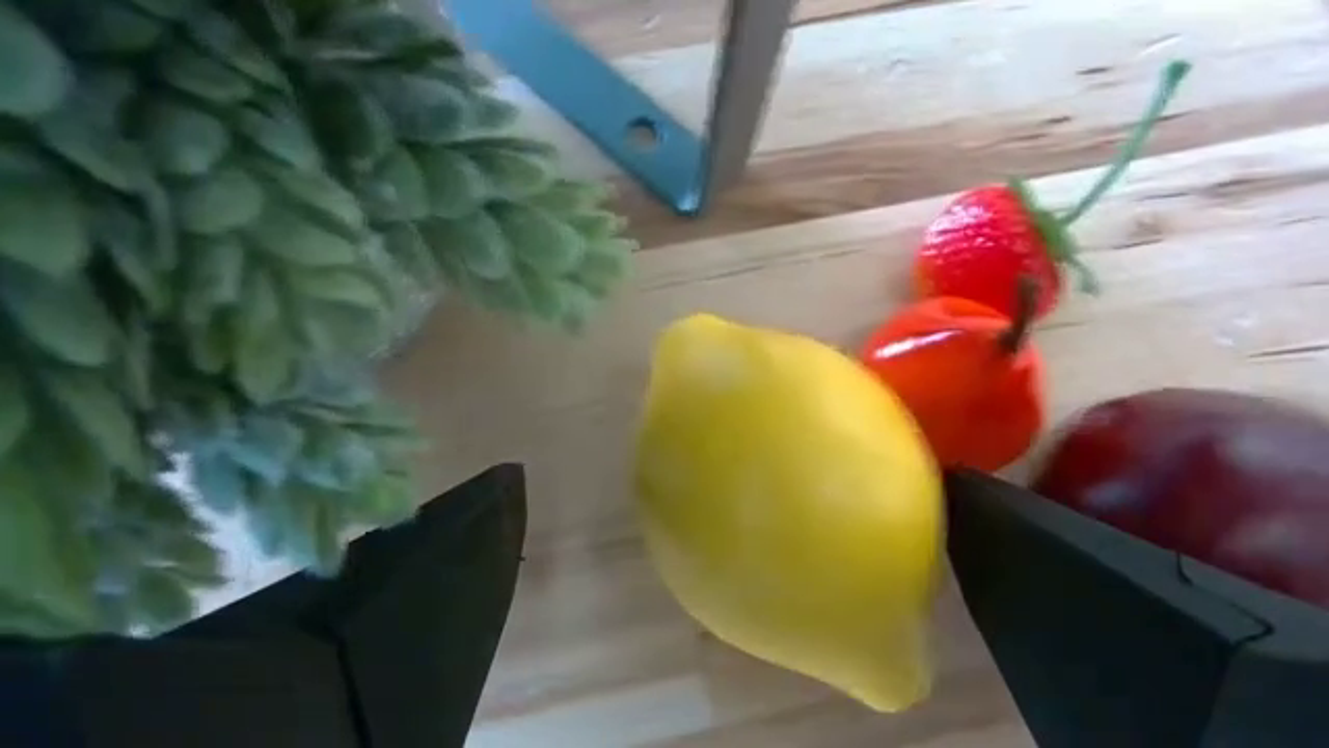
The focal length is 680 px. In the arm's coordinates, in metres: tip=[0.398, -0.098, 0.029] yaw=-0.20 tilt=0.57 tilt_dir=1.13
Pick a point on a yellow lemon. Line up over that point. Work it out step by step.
Yellow lemon: pixel (785, 470)
Going straight down, the gripper lands at: (731, 498)
Gap right in the picture ~ 0.004 m
Gap up in the picture ~ 0.003 m
Picture right, in the arm's axes = (cos(yaw), sin(yaw)) = (cos(-0.20), sin(-0.20)) = (0.980, -0.199)
Picture up, in the arm's axes = (-sin(yaw), cos(yaw)) = (0.199, 0.980)
Move = gap right * picture right + gap up * picture up = 0.004 * (0.980, -0.199) + 0.003 * (0.199, 0.980) = (0.005, 0.002) m
Target = tip + move = (0.398, -0.098) + (0.005, 0.002) = (0.403, -0.096) m
Length of the move = sqrt(0.005**2 + 0.002**2) = 0.005 m
Lined up before the move (within 0.02 m)? 0.005 < 0.02, so yes
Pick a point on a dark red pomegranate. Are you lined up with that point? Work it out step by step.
Dark red pomegranate: pixel (1192, 466)
Going straight down, the gripper lands at: (731, 498)
Gap right in the picture ~ 0.062 m
Gap up in the picture ~ 0.003 m
Picture right, in the arm's axes = (cos(yaw), sin(yaw)) = (cos(-0.20), sin(-0.20)) = (0.980, -0.199)
Picture up, in the arm's axes = (-sin(yaw), cos(yaw)) = (0.199, 0.980)
Move = gap right * picture right + gap up * picture up = 0.062 * (0.980, -0.199) + 0.003 * (0.199, 0.980) = (0.061, -0.009) m
Target = tip + move = (0.398, -0.098) + (0.061, -0.009) = (0.459, -0.107) m
Length of the move = sqrt(0.061**2 + (-0.009)**2) = 0.062 m
Lined up (within 0.02 m)? 0.062 >= 0.02, so no
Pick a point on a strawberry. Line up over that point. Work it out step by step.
Strawberry: pixel (999, 239)
Going straight down, the gripper lands at: (731, 498)
Gap right in the picture ~ 0.050 m
Gap up in the picture ~ 0.046 m
Picture right, in the arm's axes = (cos(yaw), sin(yaw)) = (cos(-0.20), sin(-0.20)) = (0.980, -0.199)
Picture up, in the arm's axes = (-sin(yaw), cos(yaw)) = (0.199, 0.980)
Move = gap right * picture right + gap up * picture up = 0.050 * (0.980, -0.199) + 0.046 * (0.199, 0.980) = (0.058, 0.035) m
Target = tip + move = (0.398, -0.098) + (0.058, 0.035) = (0.456, -0.063) m
Length of the move = sqrt(0.058**2 + 0.035**2) = 0.068 m
Lined up before the move (within 0.02 m)? 0.068 >= 0.02, so no
